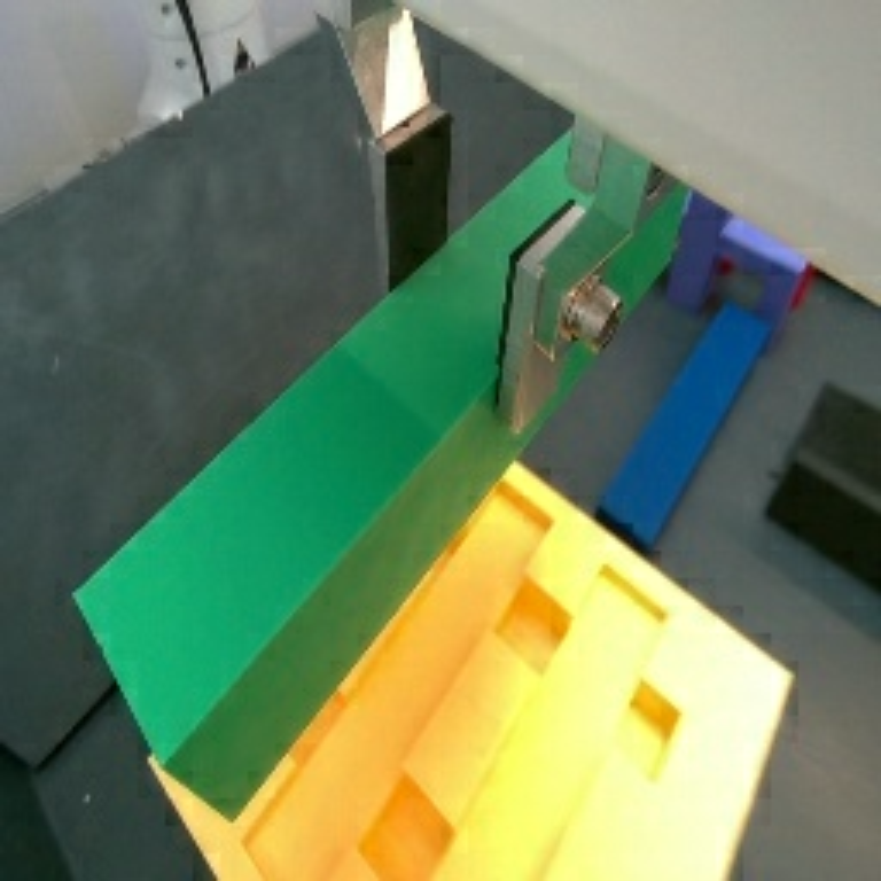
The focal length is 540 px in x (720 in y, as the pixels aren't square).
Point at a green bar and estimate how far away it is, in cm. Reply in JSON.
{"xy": [225, 624], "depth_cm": 10.0}
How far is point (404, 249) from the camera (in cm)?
14.6
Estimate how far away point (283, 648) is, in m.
0.10
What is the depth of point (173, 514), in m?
0.11
